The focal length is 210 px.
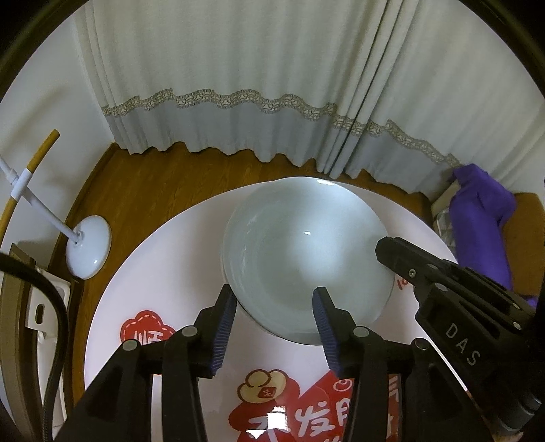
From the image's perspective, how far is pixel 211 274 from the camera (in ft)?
0.615

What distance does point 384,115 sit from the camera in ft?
2.264

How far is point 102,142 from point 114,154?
14.3cm

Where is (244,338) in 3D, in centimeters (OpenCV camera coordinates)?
(-2.3, 8.9, 16.6)

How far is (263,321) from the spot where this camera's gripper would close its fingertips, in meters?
0.023

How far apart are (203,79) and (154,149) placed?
677mm

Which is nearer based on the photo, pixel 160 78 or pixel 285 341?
pixel 285 341

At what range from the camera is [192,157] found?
1153 millimetres

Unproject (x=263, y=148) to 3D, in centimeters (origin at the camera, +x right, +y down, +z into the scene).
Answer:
(-3.8, -46.5, 105.0)

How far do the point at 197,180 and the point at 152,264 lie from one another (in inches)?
39.71

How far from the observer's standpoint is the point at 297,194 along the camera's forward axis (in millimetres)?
143

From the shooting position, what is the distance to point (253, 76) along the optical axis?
686 mm

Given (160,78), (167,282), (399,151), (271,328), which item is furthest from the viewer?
(399,151)

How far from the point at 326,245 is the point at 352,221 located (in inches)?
1.02

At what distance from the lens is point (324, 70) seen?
23.65 inches

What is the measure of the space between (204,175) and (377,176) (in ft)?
3.280

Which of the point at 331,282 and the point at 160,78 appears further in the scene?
the point at 160,78

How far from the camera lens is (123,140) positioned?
1.009 m

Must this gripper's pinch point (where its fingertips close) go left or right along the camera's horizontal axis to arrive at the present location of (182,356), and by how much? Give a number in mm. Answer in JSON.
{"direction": "left", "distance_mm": 31}

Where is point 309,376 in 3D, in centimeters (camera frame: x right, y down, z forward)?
(3.4, 12.5, 15.5)

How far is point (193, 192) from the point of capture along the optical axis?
1059 millimetres

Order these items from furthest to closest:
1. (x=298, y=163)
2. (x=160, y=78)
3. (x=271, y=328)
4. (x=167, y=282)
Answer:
1. (x=298, y=163)
2. (x=160, y=78)
3. (x=167, y=282)
4. (x=271, y=328)

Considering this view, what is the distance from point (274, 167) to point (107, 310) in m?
1.116

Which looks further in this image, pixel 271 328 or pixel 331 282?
pixel 331 282

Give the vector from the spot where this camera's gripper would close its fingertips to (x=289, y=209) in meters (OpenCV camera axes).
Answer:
(0.013, -0.053, 0.013)

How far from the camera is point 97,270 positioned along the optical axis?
826 millimetres

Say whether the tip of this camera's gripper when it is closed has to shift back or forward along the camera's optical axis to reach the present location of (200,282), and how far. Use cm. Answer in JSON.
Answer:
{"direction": "forward", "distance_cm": 5.3}
